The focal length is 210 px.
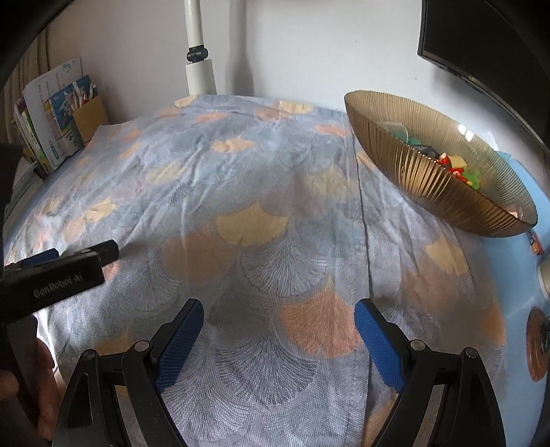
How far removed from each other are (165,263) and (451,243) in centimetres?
24.4

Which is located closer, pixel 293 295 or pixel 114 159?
pixel 293 295

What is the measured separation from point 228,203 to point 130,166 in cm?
18.1

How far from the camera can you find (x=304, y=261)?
0.14 metres

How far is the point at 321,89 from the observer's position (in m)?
0.30

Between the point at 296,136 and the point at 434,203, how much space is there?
0.627 feet

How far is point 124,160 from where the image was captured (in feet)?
0.79

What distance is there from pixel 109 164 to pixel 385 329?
0.40m

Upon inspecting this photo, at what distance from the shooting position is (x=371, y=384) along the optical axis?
0.09m

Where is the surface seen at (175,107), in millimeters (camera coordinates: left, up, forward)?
(177, 237, 281)

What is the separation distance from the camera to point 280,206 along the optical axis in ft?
0.56

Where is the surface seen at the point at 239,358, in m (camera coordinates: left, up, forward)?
(0.021, -0.063, 0.104)

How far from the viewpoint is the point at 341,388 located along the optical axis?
0.09 meters

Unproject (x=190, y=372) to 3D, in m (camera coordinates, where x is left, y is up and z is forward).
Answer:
(0.048, -0.072, 0.096)

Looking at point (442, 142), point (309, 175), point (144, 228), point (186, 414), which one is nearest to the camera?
point (186, 414)

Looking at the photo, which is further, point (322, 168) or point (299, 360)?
point (322, 168)

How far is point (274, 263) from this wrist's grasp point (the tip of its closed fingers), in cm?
2.6

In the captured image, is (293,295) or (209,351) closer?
(209,351)

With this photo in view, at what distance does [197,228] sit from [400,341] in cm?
15.5

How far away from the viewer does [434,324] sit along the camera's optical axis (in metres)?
0.11

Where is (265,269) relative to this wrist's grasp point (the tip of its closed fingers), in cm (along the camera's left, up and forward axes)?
(0.9, 2.0, 0.8)

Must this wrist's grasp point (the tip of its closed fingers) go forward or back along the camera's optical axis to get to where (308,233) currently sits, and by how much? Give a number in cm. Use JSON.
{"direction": "forward", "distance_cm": 2.5}

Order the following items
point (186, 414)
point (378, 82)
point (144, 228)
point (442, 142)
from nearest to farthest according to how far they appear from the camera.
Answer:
point (186, 414)
point (144, 228)
point (442, 142)
point (378, 82)

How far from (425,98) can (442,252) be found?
1.068ft

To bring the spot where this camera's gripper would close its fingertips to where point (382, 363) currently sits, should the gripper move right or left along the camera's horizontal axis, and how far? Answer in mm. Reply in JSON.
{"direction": "right", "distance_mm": 42}

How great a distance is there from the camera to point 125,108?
362 millimetres

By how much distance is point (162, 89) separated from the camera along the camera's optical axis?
330mm
